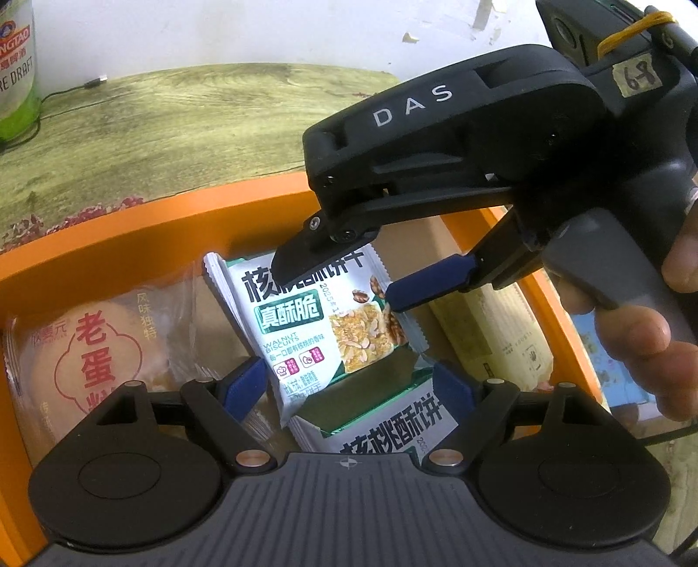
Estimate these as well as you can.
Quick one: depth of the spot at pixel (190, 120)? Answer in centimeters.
24.2
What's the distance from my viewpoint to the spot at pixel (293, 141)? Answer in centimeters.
27.6
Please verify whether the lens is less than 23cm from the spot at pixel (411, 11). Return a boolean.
False
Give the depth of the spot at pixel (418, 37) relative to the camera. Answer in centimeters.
33.9
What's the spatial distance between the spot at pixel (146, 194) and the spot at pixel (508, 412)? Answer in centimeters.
24.6
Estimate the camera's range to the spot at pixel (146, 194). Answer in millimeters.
197
